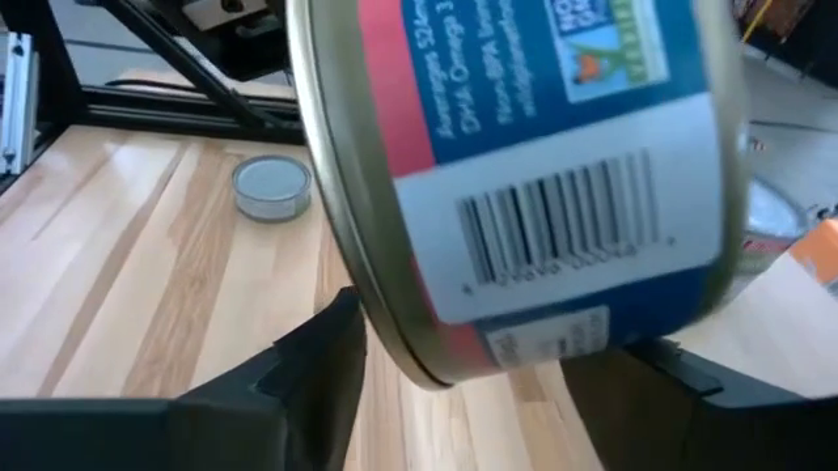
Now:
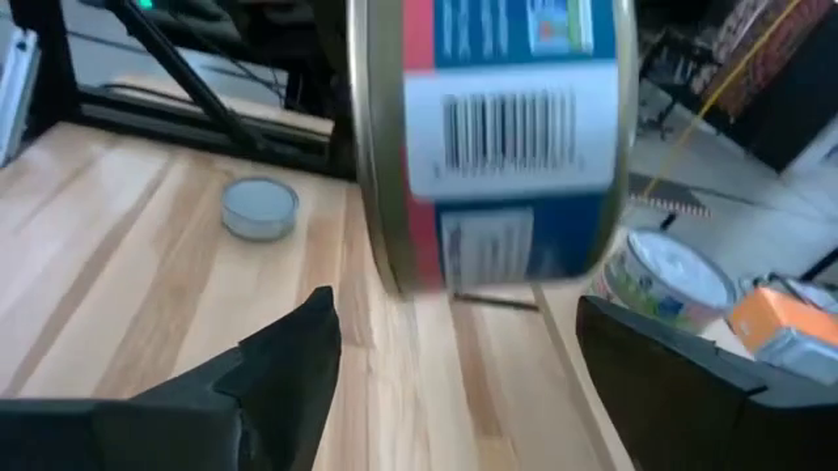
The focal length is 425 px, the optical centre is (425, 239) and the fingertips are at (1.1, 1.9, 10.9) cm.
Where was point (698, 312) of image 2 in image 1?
[762, 246]
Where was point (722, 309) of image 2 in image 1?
[788, 240]
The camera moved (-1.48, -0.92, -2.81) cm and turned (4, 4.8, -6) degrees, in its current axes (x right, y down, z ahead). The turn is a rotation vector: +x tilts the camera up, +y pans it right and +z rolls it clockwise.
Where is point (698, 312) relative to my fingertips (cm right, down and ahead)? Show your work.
In image 1: (762, 246)
Lens distortion: small
Corrected for the turn = (762, 246) rotated by (-4, -4.8, 6) degrees = (706, 306)
Shift in x = 706 − 698 = 8 px, too small to triangulate
Depth ≈ 28.6 cm
Right of the camera ≈ 18.6 cm
Down from the camera ≈ 4.9 cm
Offset = (right, down, depth) − fingertips = (18.6, 4.9, 28.6) − (1.1, 1.9, 10.9) = (17.5, 3.0, 17.7) cm
Between the fingers? no
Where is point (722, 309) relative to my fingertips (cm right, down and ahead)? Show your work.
In image 1: (788, 240)
Lens distortion: small
Corrected for the turn = (788, 240) rotated by (-4, -4.8, 6) degrees = (729, 303)
Shift in x = 729 − 722 = 7 px, too small to triangulate
Depth ≈ 28.7 cm
Right of the camera ≈ 20.3 cm
Down from the camera ≈ 4.8 cm
Offset = (right, down, depth) − fingertips = (20.3, 4.8, 28.7) − (1.1, 1.9, 10.9) = (19.2, 2.9, 17.8) cm
Between the fingers? no
